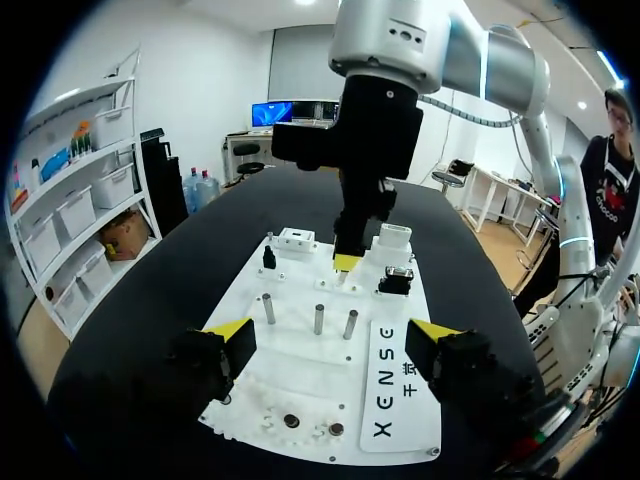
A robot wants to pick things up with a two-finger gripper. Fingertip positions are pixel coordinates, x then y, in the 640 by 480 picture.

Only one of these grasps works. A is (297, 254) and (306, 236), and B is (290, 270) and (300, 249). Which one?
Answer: A

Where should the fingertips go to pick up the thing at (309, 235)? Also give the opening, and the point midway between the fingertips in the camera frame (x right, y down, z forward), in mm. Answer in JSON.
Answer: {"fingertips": [[271, 240], [324, 246]], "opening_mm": 89, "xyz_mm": [-52, -1, 334]}

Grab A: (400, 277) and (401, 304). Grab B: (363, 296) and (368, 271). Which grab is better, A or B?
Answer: A

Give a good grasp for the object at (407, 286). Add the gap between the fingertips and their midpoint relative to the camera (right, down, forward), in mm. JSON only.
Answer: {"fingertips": [[384, 273], [406, 306]], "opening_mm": 61, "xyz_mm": [82, 55, 250]}

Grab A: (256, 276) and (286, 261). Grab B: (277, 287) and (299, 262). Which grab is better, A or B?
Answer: A

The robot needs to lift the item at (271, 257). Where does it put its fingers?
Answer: [[254, 265], [287, 269]]

